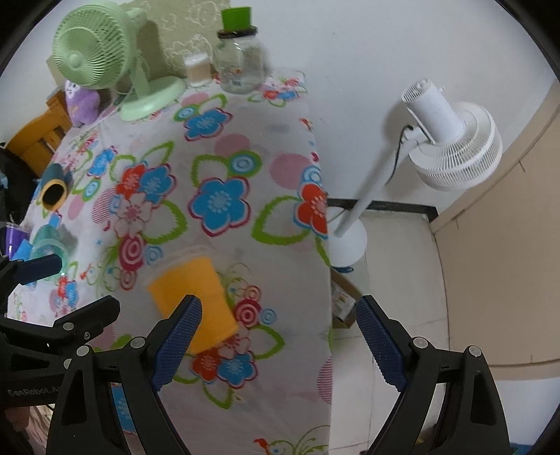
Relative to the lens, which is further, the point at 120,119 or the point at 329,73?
the point at 329,73

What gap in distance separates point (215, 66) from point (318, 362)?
0.60m

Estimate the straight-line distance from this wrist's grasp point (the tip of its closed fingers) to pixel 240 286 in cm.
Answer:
9.9

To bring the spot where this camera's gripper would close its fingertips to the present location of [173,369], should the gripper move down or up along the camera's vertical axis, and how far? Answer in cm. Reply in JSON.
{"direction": "down", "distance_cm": 1.9}

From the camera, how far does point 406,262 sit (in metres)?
0.99

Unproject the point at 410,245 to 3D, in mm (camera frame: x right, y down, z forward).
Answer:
(724, 32, 1024)

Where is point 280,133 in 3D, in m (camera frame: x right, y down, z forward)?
(0.003, -0.165, 0.307)

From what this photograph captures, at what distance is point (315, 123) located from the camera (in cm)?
58.9

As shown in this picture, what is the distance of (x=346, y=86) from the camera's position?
456 millimetres

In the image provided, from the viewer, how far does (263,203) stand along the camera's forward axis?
0.26 meters

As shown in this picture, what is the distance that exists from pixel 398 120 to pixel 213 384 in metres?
0.78

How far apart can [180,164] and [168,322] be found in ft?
0.86

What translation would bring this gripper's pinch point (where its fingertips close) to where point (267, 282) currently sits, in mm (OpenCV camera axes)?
(-12, 9, 92)

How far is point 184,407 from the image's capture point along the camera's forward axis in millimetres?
164

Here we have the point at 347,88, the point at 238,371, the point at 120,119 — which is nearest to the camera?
the point at 238,371

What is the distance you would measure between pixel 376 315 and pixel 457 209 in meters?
1.17

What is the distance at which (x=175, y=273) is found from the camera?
0.515 ft

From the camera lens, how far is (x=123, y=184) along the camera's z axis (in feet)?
0.88

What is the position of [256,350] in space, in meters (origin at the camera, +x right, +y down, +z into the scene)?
(-0.022, 0.111, 0.194)

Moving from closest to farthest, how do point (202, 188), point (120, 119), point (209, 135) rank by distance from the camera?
point (202, 188), point (209, 135), point (120, 119)

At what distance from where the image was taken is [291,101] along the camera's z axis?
34.5cm

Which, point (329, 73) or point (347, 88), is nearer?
point (329, 73)

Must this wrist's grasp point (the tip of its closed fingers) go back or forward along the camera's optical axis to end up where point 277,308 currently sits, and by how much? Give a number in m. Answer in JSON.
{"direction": "forward", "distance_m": 0.082}

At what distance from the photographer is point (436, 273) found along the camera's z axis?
964 mm

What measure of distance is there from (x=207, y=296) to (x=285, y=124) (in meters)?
0.29

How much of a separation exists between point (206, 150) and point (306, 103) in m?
0.21
